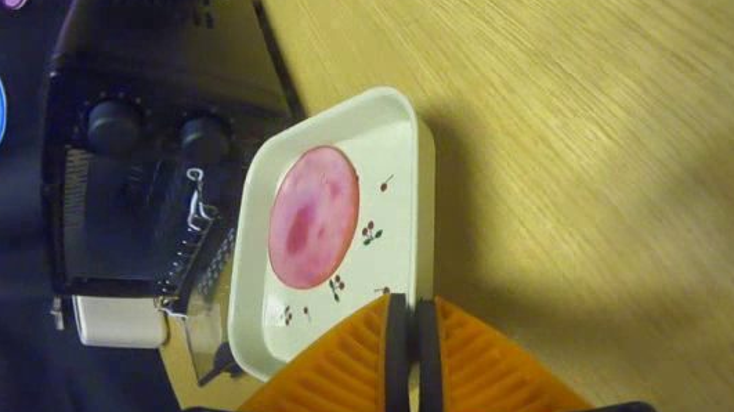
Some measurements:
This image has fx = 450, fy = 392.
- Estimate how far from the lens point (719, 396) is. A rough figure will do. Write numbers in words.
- One hundred twenty-one millimetres
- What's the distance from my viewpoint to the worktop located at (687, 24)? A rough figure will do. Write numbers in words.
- One hundred thirty-one millimetres
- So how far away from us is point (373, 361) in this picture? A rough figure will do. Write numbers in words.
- One hundred thirteen millimetres
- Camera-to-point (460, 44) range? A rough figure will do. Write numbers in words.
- Two hundred twenty-five millimetres
